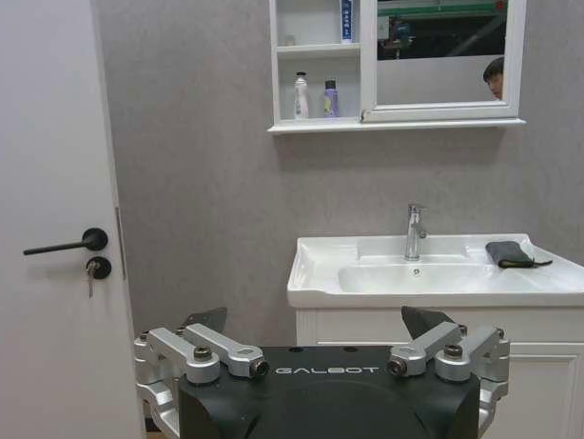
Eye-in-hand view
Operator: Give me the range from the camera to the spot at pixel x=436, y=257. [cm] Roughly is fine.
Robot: 129 centimetres
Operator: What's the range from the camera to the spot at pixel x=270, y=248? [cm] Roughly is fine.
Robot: 138 centimetres
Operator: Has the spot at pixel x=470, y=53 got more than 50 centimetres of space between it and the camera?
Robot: Yes
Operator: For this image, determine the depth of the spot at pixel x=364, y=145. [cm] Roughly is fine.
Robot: 130 centimetres
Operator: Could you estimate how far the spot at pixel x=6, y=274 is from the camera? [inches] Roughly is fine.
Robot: 22 inches
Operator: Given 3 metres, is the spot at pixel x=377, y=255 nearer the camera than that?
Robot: Yes
